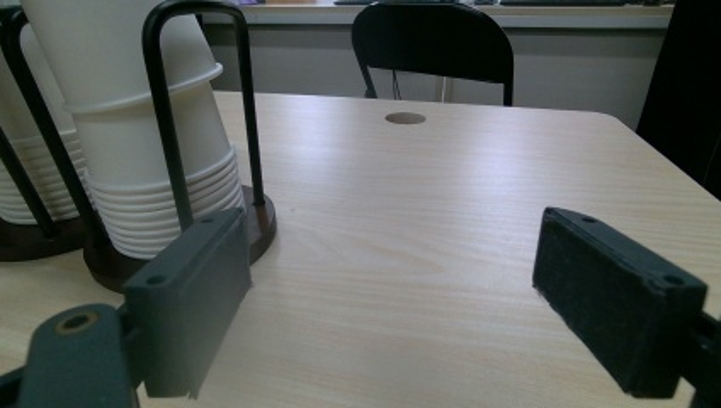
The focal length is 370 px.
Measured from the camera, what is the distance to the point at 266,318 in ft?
0.57

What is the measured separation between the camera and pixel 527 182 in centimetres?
29.5

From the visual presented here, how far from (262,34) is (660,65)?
1.42 m

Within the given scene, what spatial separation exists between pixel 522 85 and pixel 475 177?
1321 mm

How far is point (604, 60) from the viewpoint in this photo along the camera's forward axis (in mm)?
1307

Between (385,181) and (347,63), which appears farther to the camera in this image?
(347,63)

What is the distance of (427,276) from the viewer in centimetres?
20.0

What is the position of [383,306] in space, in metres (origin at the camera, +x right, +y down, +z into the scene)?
(0.012, 0.050, 0.181)

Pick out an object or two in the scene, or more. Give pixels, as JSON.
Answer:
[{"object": "wire hoops", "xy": [245, 102]}]

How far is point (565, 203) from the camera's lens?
268mm

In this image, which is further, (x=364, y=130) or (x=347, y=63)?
(x=347, y=63)

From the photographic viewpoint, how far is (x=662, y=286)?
6.2 cm

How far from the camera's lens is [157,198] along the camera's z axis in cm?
17.5

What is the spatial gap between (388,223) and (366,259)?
4.1 centimetres

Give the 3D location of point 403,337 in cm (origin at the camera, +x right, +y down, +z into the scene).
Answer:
(2.0, 5.9, 16.5)

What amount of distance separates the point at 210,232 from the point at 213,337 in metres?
0.02

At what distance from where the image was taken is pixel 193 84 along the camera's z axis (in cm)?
17.0
